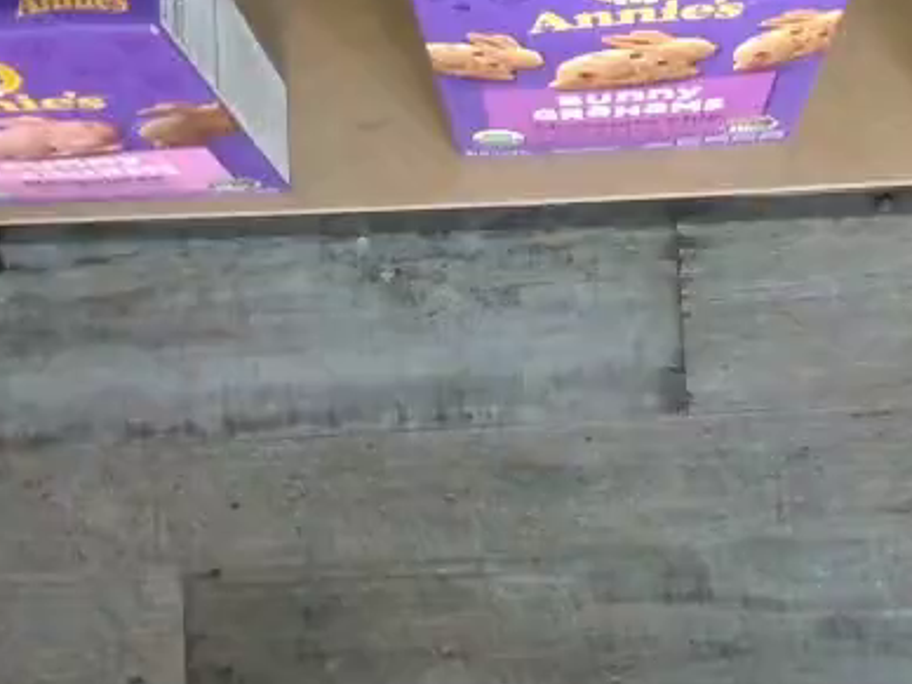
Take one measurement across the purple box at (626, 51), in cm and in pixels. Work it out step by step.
Actual size ≈ 13.7 cm
Endpoints: (428, 51), (823, 51)
Size in the image = 823 - 428 = 395 px
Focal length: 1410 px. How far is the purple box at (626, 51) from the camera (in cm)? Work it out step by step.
Distance from the camera = focal length × actual size / size in the image = 1410 × 13.7 / 395 = 48.9 cm
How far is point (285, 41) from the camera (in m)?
0.60
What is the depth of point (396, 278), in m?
0.67
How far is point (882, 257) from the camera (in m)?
0.66
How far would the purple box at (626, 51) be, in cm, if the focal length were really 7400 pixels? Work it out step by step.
Distance from the camera = focal length × actual size / size in the image = 7400 × 13.7 / 395 = 256.7 cm
